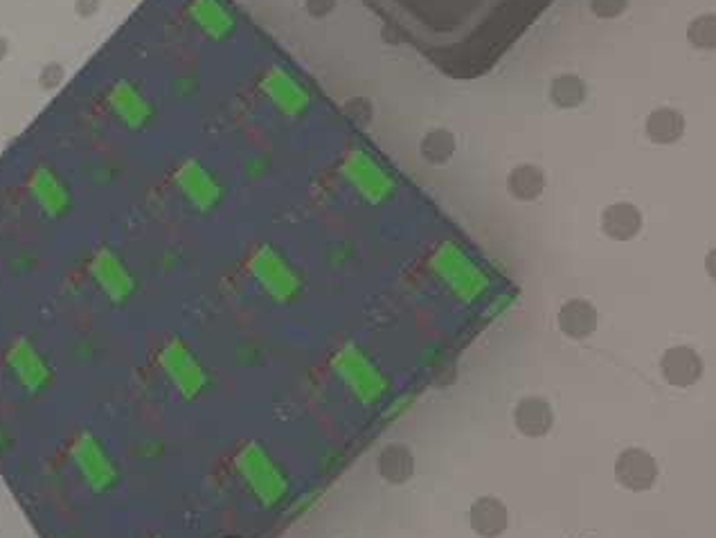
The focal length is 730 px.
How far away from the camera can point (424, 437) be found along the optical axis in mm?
279

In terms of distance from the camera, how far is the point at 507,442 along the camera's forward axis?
0.875ft

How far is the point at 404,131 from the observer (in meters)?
0.297

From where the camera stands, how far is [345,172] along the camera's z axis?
0.272 metres

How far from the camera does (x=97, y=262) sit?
0.309 meters

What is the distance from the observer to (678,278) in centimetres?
24.9

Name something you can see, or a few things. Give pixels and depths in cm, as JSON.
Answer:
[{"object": "box", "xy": [188, 298], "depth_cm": 29.1}]

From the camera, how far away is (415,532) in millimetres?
276

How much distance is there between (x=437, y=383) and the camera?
0.279 m
